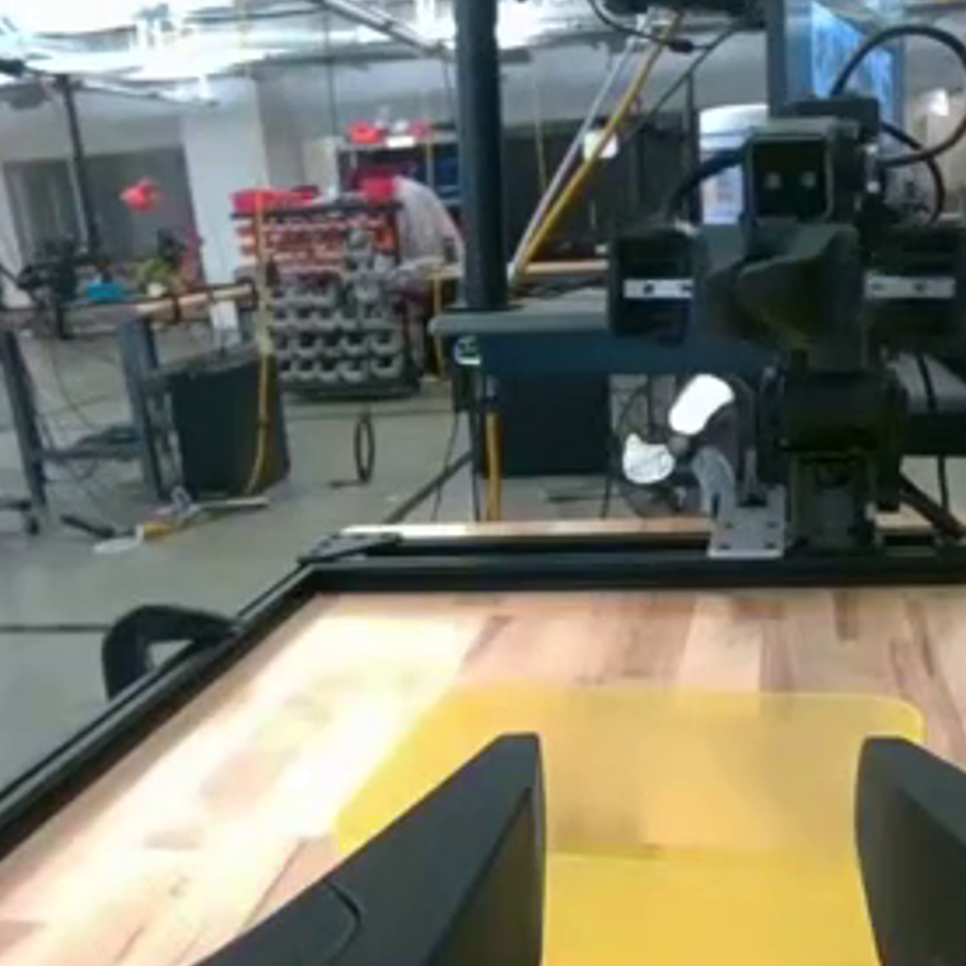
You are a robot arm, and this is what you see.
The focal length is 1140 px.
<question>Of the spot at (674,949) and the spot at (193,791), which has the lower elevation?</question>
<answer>the spot at (193,791)</answer>
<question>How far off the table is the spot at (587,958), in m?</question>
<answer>0.032 meters</answer>
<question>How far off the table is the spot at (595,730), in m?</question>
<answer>0.048 meters</answer>
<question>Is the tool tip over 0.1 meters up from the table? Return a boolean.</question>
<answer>true</answer>
